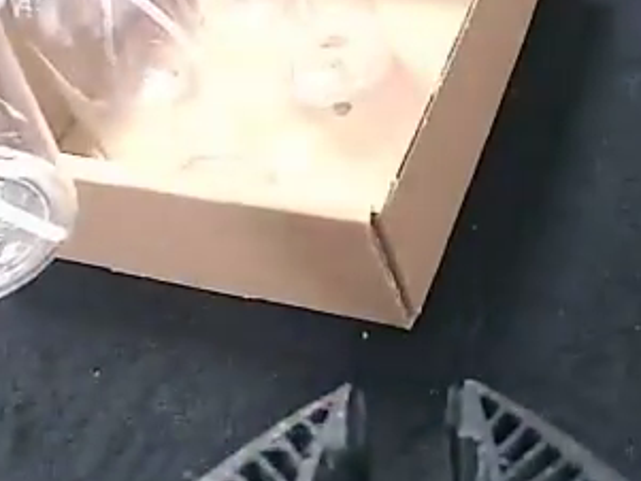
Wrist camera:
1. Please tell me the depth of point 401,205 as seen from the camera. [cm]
The camera is 23.8 centimeters from point 401,205.
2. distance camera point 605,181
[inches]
Around 10.6 inches.
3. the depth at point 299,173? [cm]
That's 30.2 centimeters.
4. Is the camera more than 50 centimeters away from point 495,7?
no
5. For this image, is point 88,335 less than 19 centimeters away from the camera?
no
